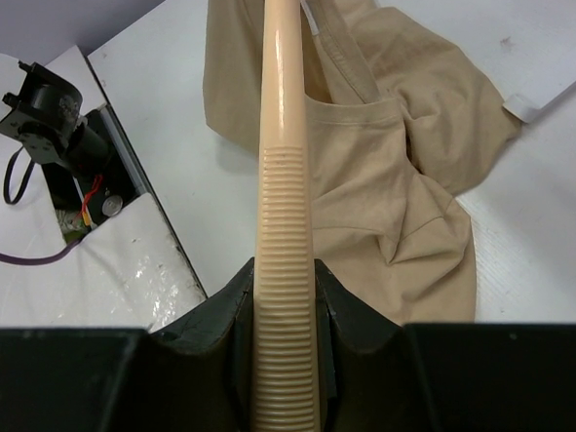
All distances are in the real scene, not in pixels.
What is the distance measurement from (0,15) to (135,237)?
1.453 feet

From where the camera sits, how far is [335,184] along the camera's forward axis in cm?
39.0

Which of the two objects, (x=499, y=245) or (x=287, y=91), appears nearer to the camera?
(x=287, y=91)

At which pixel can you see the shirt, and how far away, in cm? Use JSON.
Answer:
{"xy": [386, 175], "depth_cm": 38.1}

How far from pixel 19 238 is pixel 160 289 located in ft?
0.832

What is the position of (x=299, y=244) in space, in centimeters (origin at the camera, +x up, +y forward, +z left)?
(-0.8, 10.6, -0.3)

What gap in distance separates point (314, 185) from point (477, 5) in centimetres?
31.7

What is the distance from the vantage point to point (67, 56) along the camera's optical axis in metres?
0.665

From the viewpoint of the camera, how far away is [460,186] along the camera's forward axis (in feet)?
1.228

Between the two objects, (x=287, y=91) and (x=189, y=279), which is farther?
(x=189, y=279)

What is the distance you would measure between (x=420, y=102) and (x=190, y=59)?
361mm

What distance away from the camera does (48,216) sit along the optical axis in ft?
1.722

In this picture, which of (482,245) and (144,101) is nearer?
(482,245)

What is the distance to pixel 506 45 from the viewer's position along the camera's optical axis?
0.434m

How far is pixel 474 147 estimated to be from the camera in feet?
1.217

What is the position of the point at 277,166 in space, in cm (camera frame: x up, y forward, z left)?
(1.4, 11.1, 0.3)

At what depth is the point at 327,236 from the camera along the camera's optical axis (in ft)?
1.196

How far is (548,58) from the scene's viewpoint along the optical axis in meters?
0.412
